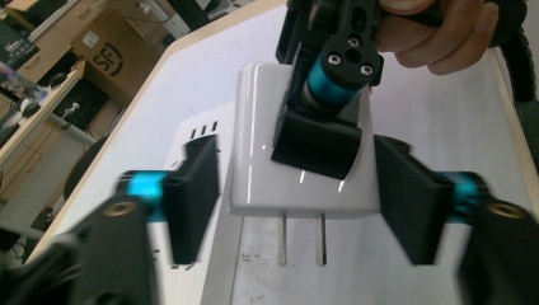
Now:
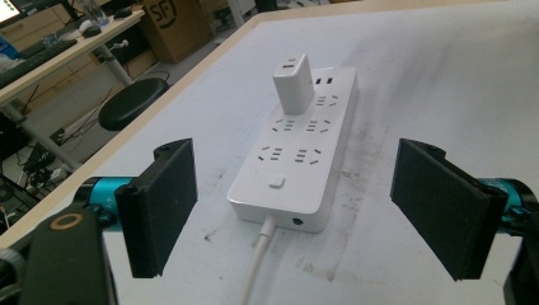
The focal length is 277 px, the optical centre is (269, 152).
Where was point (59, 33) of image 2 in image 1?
[3, 121]
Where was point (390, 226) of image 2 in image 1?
out of view
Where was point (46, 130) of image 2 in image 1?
[25, 220]
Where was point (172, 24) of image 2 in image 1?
[121, 68]
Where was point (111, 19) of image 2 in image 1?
[49, 89]
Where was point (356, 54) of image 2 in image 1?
hidden
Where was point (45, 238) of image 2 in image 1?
on the gripper
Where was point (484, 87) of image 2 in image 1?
[391, 77]
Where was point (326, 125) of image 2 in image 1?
hidden
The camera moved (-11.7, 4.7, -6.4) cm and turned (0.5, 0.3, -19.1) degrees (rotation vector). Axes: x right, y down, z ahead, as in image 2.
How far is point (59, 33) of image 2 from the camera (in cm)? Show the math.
In image 1: (3, 121)
Lens distortion: small
Corrected for the turn = (3, 121) rotated by (-0.5, -0.3, 19.1) degrees = (25, 38)
Disparity in x = 25 - 59 = -34 px
Pixels from centre = 25 - 269 = -244 px
Depth = (focal length * move right - pixels from centre * move ahead) / disparity = (277 * (-11.7) - (-244) * (-6.4)) / (-34) = (-3240.9 - 1561.6) / (-34) = -4802.5 / (-34) = 141.2 cm
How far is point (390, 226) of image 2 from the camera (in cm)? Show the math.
In image 1: out of view, so can't triangulate
Depth by eye ≈ 21.8 cm
